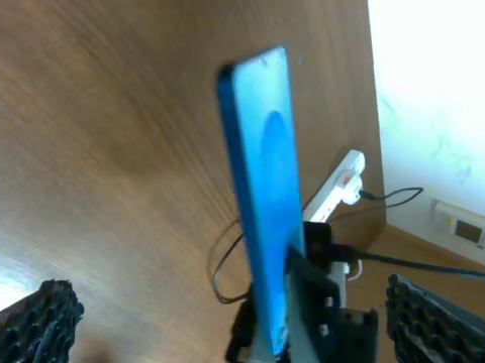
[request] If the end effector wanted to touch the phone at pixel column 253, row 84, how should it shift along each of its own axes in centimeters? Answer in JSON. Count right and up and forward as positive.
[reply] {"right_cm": 0.8, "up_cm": 4.9, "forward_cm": 6.6}
